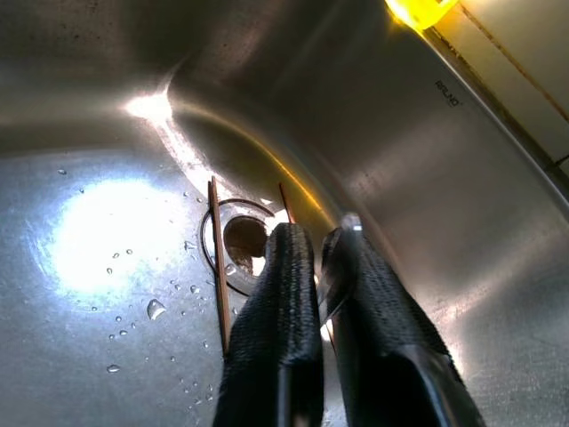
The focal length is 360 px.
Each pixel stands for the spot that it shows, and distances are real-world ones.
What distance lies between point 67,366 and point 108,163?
15.6 centimetres

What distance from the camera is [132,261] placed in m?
0.267

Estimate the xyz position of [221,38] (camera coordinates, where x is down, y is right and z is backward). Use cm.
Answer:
(-16.0, -5.9, -33.9)

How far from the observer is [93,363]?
21.9 cm

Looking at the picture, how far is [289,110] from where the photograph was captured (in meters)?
0.398

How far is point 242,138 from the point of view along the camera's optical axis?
39.6 centimetres

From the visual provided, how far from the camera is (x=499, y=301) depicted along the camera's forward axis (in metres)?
0.294

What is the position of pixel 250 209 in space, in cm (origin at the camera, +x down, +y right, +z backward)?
(0.0, -3.4, -36.4)

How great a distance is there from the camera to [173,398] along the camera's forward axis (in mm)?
233

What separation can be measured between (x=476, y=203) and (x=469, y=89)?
10.2 centimetres

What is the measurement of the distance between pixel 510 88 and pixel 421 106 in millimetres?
89

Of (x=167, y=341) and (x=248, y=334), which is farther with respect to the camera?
(x=167, y=341)

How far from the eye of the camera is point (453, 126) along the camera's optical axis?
329 millimetres

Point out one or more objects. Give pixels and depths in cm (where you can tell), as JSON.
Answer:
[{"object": "spoon", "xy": [342, 266]}, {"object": "drain", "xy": [242, 239], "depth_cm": 34.1}]

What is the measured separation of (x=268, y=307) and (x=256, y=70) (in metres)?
0.344

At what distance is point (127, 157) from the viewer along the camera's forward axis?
311 millimetres

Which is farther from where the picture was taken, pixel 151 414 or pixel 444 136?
pixel 444 136

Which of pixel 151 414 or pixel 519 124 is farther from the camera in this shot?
pixel 519 124
